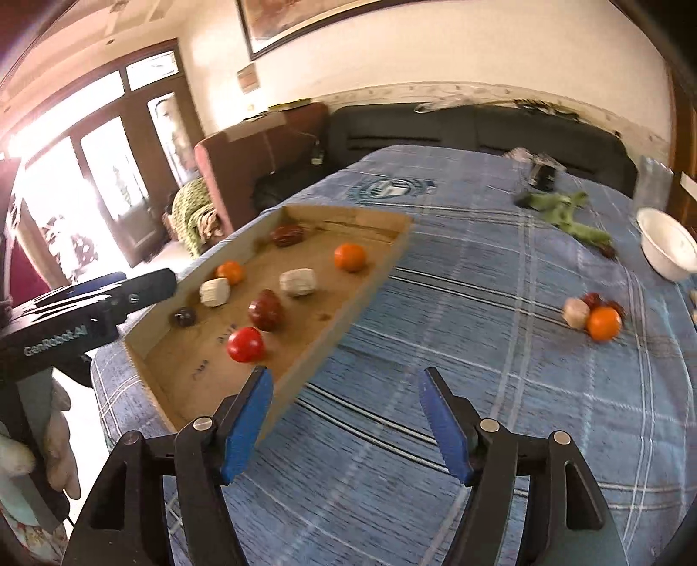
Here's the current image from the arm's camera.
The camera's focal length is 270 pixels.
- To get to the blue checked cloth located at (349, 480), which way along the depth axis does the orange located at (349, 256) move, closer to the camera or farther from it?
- closer
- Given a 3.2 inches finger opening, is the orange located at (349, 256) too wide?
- no
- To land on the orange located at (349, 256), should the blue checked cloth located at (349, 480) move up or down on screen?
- up
